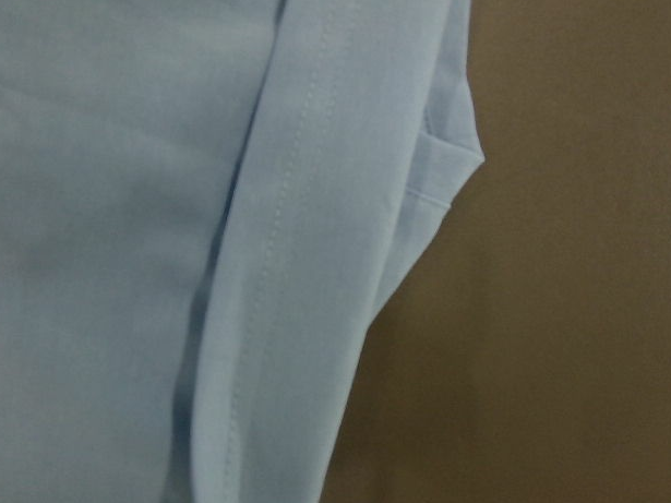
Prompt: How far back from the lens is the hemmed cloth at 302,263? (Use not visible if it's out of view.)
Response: I'd estimate 141 millimetres.

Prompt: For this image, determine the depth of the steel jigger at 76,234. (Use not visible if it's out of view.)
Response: not visible

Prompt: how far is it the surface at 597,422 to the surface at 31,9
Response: Straight line: 211 millimetres.

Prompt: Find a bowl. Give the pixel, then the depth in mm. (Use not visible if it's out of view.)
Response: not visible

